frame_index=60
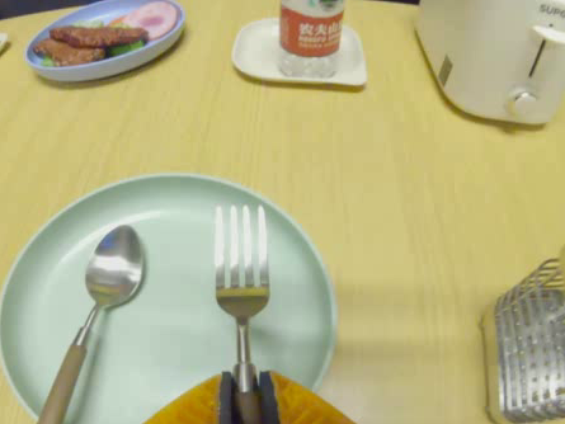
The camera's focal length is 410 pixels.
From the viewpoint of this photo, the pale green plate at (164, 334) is 23.3cm away.
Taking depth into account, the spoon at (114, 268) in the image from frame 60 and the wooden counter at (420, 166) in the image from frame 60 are 25.6cm apart.
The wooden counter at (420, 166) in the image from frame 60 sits 33.2cm from the camera.
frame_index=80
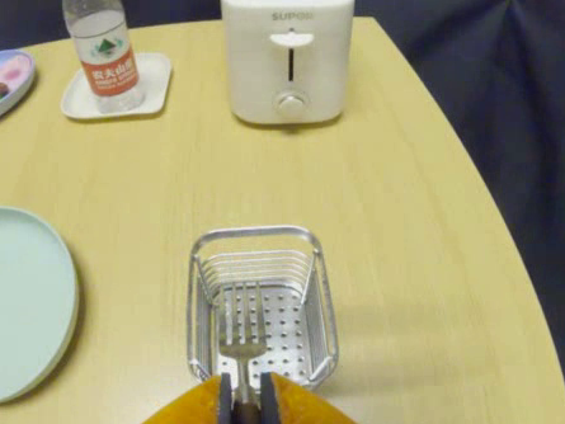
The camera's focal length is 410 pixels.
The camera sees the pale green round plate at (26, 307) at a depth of 28.9cm.
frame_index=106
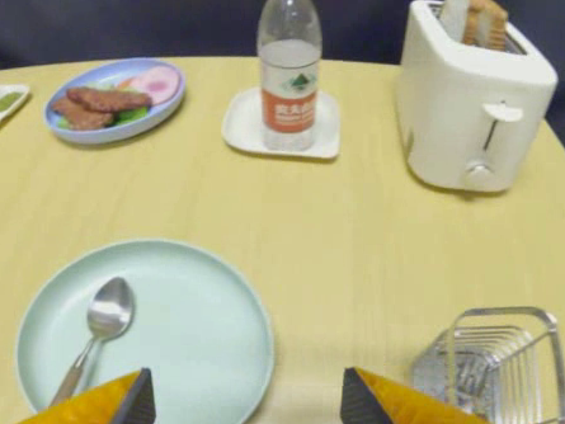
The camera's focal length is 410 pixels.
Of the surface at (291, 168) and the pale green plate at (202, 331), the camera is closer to the pale green plate at (202, 331).
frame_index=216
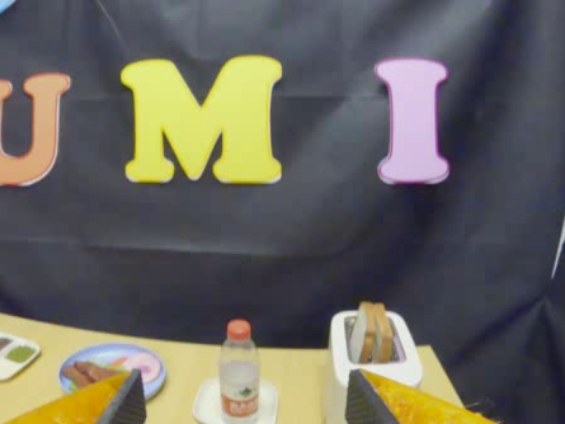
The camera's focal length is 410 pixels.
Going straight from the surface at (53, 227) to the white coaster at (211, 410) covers 63.2cm.
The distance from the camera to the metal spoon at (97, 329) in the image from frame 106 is 29.6cm.
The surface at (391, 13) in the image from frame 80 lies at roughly 72.6cm from the camera.
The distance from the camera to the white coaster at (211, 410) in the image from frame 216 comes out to 60.8cm.
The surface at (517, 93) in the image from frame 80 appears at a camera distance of 72.6cm.
